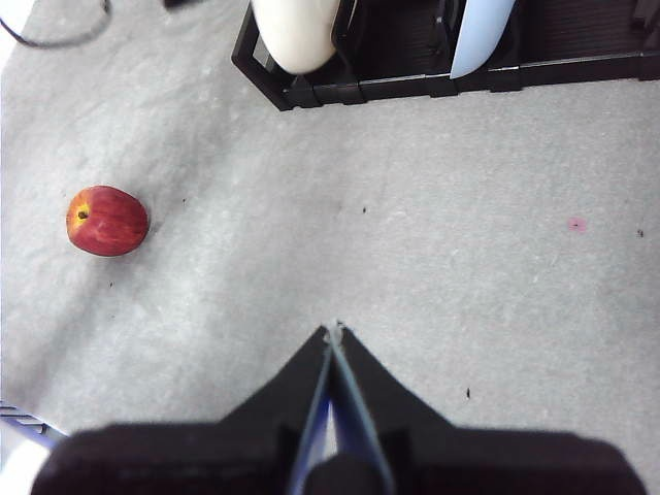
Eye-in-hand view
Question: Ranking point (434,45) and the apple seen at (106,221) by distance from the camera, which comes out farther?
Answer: the apple seen at (106,221)

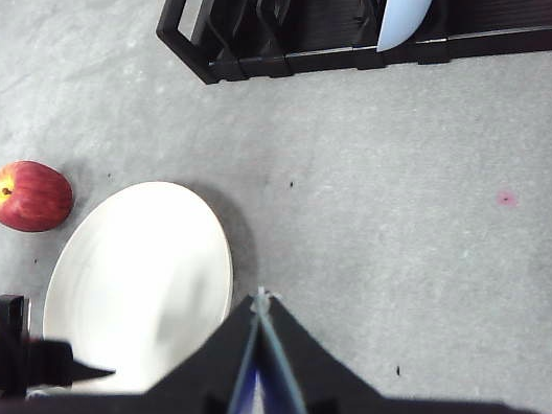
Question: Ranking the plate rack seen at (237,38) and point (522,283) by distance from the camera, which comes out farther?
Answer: the plate rack seen at (237,38)

